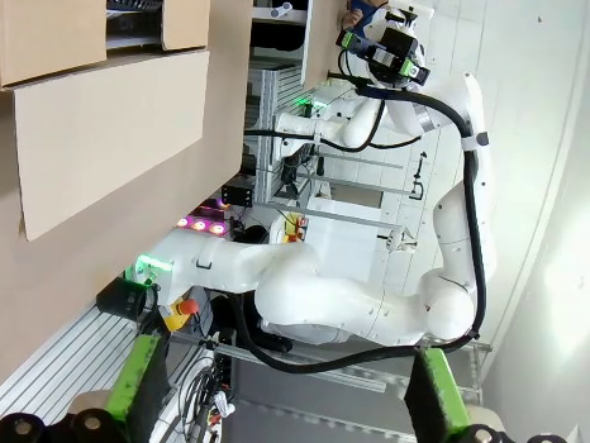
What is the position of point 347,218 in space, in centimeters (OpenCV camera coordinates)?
(23.0, -1.4, 199.9)

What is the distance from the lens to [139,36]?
42.8cm

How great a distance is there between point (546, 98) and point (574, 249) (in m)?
1.150

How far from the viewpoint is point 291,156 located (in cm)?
215.5

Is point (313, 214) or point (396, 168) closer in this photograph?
point (313, 214)

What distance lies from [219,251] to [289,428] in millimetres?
2445

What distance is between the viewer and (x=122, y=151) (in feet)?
1.412

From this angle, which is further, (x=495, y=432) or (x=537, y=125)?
(x=537, y=125)

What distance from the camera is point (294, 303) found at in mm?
881

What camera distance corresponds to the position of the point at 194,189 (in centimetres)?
88.1

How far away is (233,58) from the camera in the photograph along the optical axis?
0.938 meters

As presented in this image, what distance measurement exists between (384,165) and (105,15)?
2.942 m

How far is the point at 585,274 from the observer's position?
2.629 metres

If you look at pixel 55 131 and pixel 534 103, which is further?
pixel 534 103

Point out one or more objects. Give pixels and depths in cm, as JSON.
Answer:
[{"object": "box", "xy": [67, 4], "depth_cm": 29.9}]

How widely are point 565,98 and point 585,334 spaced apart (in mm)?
1753

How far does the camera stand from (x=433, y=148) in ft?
10.470

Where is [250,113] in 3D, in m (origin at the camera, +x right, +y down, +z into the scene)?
(-0.190, -0.470, 1.953)
